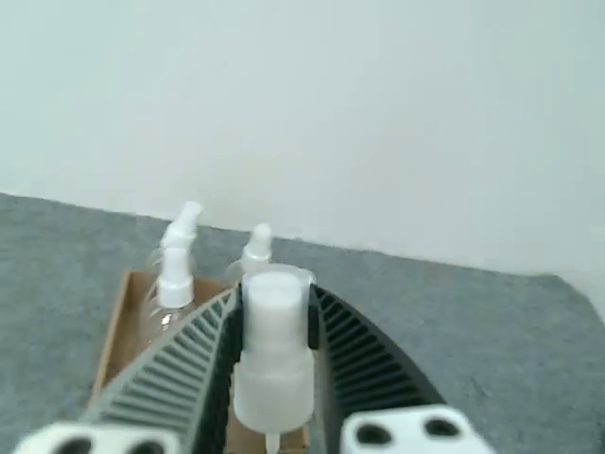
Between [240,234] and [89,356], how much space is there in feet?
0.818

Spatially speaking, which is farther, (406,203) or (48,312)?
(406,203)

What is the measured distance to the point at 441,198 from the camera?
0.601 m

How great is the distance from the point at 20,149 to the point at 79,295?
8.01 inches

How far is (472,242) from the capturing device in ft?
2.165

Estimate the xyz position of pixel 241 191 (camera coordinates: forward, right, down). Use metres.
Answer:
(0.573, -0.082, -0.051)

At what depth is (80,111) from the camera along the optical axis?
48.0 centimetres

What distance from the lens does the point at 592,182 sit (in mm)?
608

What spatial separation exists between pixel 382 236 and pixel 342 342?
54.9 centimetres

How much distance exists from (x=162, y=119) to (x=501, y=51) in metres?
0.395

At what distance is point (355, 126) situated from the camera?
1.729 ft

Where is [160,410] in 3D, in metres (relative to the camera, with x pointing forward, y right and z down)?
(0.080, -0.026, 0.034)

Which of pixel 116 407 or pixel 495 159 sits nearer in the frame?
pixel 116 407

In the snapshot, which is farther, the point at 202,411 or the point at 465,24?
the point at 465,24

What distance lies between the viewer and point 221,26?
1.443ft

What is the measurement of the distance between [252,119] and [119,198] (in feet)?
0.669

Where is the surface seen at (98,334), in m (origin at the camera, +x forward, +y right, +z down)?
(0.404, -0.192, 0.099)

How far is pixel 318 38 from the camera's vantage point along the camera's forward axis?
45.8cm

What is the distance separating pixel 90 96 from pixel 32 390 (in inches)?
11.93

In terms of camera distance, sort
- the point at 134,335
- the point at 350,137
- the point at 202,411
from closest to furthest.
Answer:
1. the point at 202,411
2. the point at 134,335
3. the point at 350,137

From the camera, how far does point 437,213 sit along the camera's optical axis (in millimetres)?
618

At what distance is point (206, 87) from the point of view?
1.576 feet

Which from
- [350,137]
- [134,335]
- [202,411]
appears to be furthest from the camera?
[350,137]
